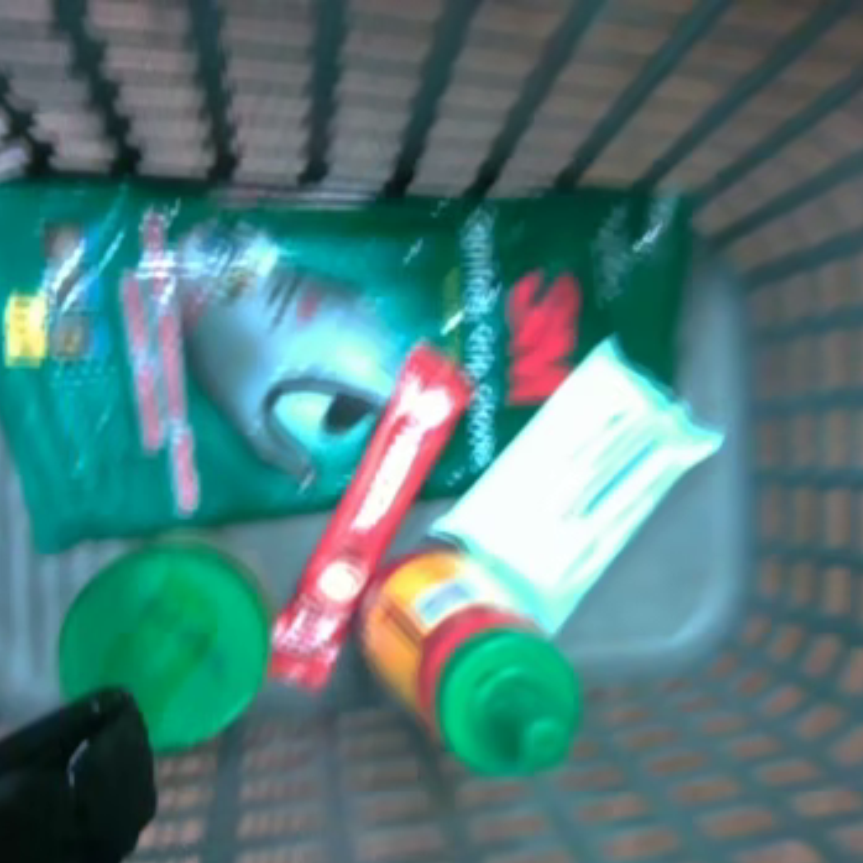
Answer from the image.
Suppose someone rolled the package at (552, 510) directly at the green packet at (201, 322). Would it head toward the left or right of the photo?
left

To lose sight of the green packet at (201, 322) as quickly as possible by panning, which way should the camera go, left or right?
right

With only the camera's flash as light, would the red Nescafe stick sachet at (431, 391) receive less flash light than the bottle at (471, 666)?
yes

